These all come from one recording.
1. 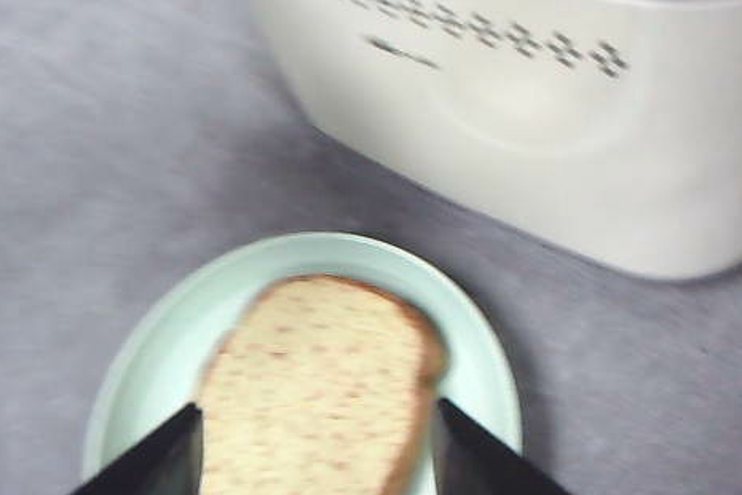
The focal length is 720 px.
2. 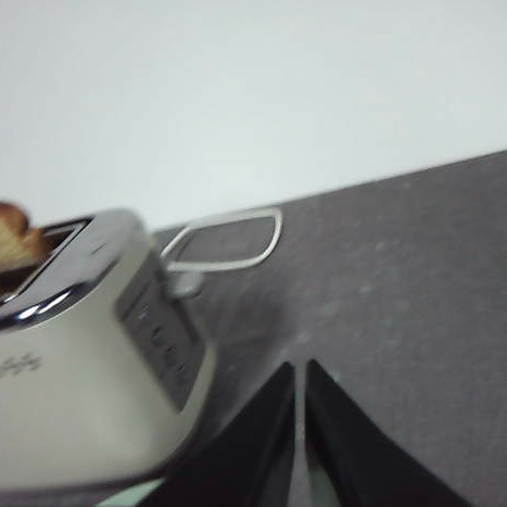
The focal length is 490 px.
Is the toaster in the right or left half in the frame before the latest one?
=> right
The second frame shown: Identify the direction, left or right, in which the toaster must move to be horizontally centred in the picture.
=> right
